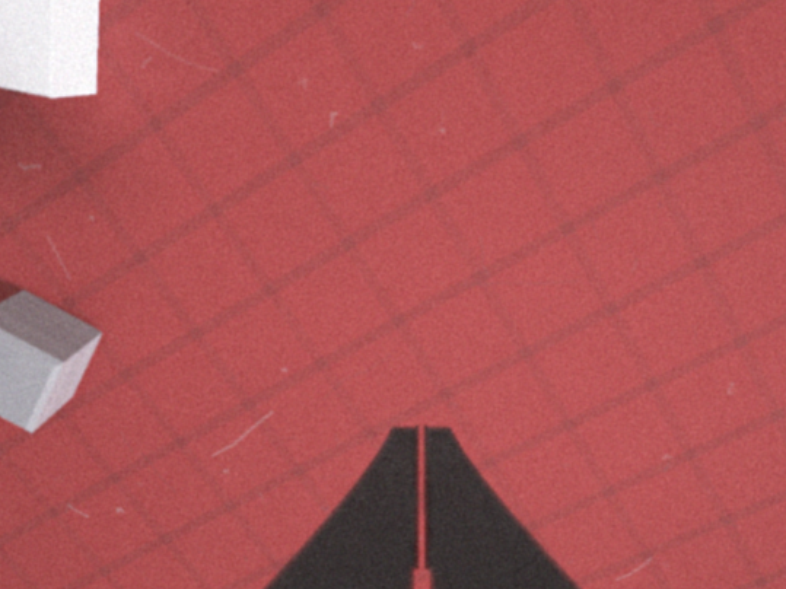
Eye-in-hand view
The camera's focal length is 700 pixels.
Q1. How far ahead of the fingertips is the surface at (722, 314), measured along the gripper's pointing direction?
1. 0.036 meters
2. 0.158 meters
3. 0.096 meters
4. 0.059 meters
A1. 4

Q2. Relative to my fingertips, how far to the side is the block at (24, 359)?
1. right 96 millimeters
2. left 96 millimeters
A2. 2

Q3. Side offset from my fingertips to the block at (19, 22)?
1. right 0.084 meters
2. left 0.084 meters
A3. 2

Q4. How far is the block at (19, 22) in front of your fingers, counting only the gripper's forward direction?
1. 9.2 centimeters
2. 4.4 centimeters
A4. 2

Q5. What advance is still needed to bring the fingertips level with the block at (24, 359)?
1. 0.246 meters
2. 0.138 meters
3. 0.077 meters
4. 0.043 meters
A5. 4

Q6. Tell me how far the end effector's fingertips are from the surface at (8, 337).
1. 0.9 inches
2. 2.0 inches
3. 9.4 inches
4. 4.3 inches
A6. 4

